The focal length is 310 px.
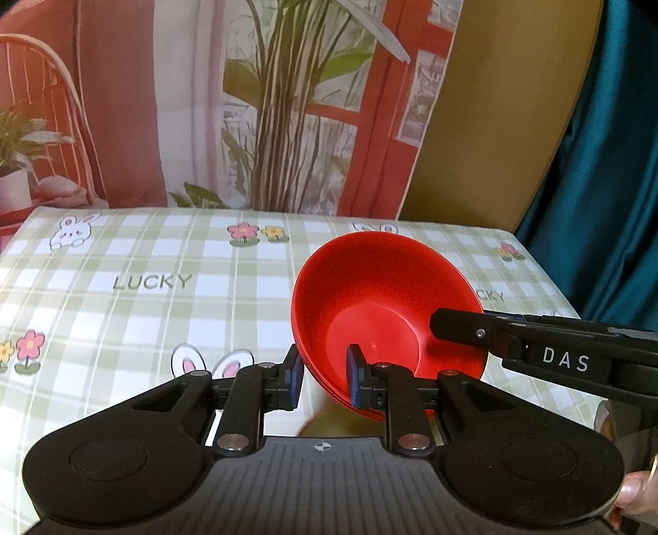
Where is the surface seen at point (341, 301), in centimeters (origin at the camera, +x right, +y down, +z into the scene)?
(1.2, 1.7, 20.1)

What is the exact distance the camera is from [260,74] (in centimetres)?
30.9

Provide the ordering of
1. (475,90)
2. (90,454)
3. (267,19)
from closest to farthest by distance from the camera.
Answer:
1. (90,454)
2. (267,19)
3. (475,90)

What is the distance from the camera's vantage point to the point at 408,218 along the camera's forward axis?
509 millimetres

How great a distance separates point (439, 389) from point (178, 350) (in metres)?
0.218

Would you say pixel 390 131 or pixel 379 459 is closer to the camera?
pixel 379 459

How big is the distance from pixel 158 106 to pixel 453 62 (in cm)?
39.1

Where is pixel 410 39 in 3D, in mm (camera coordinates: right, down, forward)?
(109, -294, 294)

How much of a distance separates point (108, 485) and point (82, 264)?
34.2 cm

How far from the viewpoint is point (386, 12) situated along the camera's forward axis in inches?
10.43

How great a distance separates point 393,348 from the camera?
7.82 inches

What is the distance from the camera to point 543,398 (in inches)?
10.05

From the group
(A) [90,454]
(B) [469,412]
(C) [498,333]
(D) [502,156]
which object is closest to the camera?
(A) [90,454]

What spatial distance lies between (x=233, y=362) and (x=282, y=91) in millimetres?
310

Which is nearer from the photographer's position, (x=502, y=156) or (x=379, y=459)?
(x=379, y=459)

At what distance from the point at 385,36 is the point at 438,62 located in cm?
8.1

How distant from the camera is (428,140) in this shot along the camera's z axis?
0.409 metres

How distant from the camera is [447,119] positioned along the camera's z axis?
1.251 ft

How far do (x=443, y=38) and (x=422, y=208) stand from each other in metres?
0.286

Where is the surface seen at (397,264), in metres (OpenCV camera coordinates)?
(0.050, -0.007, 0.207)

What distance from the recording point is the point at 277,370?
0.341 feet

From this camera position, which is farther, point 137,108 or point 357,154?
point 357,154

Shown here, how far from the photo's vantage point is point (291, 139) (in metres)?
0.387
